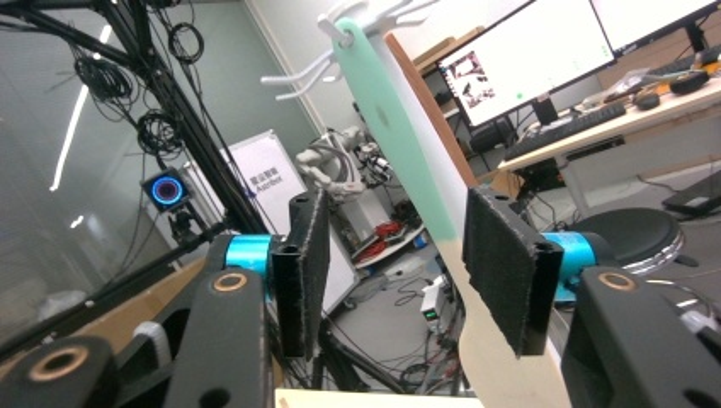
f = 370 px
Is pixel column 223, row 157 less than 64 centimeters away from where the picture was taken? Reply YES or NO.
NO.
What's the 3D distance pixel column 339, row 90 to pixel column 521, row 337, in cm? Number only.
369.4
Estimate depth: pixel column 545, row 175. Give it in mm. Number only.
2754
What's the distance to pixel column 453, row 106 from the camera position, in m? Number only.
3.054
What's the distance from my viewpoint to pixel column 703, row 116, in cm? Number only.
141.1
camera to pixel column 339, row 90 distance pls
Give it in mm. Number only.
3590
